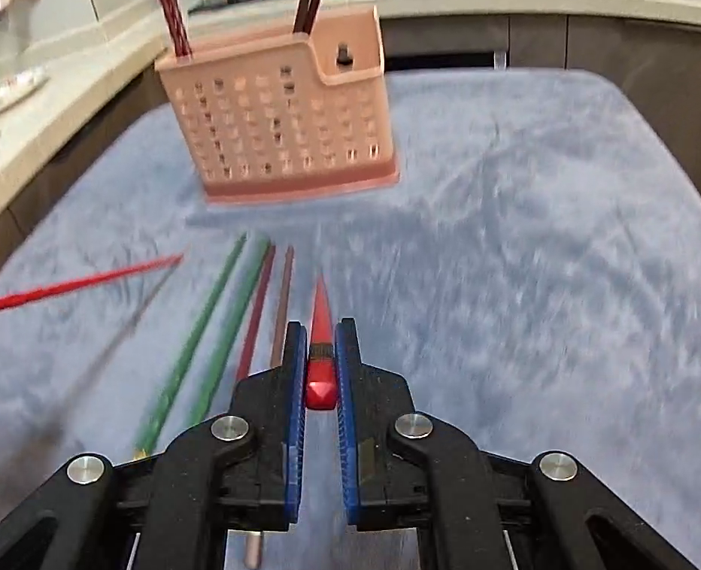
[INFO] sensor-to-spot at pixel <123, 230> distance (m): 0.418
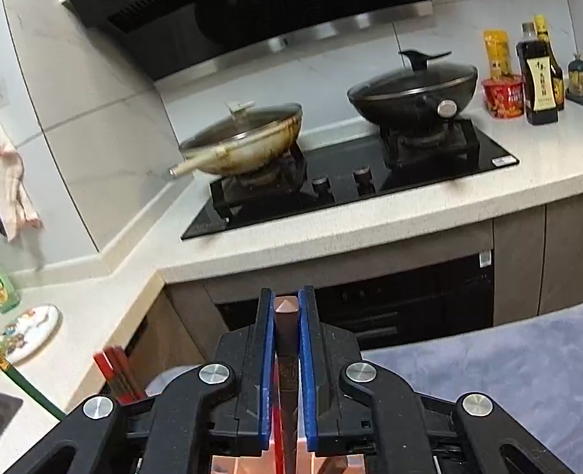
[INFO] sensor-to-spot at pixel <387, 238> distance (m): 0.653
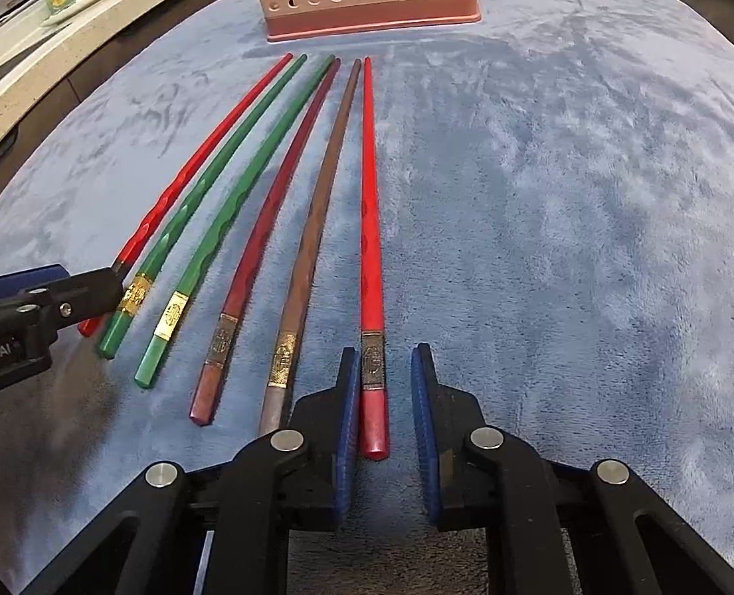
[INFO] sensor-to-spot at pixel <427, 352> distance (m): 0.117
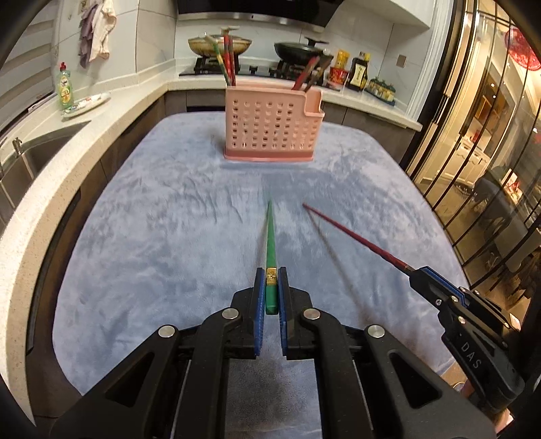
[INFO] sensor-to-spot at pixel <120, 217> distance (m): 0.258
